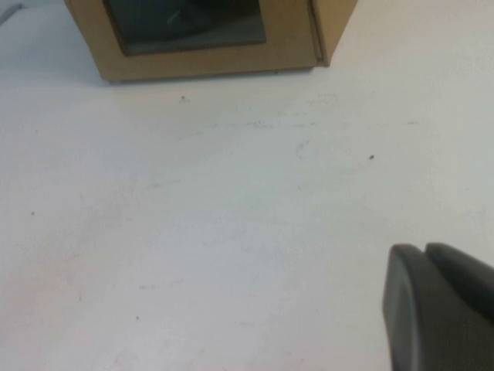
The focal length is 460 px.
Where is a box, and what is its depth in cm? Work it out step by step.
Position in the image: (137, 39)
Endpoints: (86, 40), (338, 40)
Size in pixels = 338 - 86 = 252 px
True size ≈ 28.6 cm
Depth = focal length * true size / size in pixels = 460 * 28.6 / 252 = 52.2 cm
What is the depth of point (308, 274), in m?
0.292
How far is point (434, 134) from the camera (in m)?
0.355
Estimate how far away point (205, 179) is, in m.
0.391
